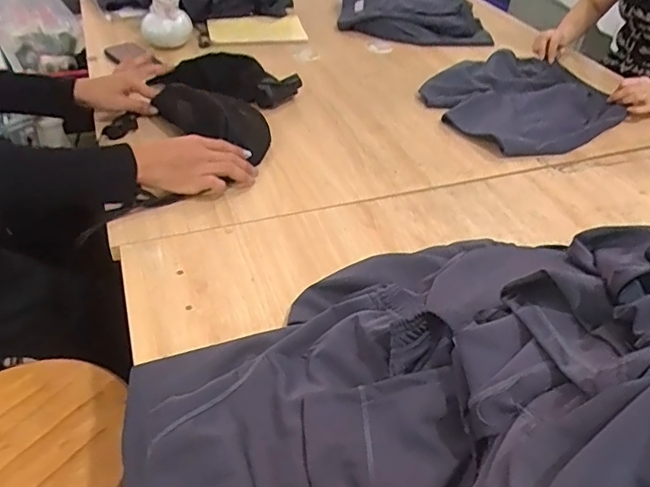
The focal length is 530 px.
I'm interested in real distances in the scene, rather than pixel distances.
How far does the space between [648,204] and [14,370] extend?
1.019m

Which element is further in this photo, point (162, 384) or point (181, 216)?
point (181, 216)

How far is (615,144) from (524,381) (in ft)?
2.534

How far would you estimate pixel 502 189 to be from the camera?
88.5 cm

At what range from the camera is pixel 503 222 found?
820 millimetres

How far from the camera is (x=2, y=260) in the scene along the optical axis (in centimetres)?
81.4

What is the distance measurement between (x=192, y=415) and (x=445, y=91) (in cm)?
86.2

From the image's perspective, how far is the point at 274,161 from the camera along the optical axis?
91.3 cm

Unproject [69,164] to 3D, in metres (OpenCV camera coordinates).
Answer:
(-0.340, -0.106, 0.711)

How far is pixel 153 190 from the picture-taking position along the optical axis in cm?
80.8

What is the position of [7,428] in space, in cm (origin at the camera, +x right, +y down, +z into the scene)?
(-41.6, 24.2, 70.1)

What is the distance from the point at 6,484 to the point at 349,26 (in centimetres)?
121.1

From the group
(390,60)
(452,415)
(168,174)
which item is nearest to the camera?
(452,415)

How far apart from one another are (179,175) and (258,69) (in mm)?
450

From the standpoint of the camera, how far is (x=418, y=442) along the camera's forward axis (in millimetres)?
470

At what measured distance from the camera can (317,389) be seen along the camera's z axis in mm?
542

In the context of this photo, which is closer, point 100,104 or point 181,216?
point 181,216

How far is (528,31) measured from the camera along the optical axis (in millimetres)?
1418

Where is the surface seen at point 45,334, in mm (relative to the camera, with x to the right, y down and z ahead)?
(-452, 147, 864)

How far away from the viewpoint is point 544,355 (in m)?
0.436

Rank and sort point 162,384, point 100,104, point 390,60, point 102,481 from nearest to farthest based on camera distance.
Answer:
1. point 162,384
2. point 102,481
3. point 100,104
4. point 390,60

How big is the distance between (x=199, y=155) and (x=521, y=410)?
60.6cm

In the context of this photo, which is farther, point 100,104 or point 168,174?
point 100,104
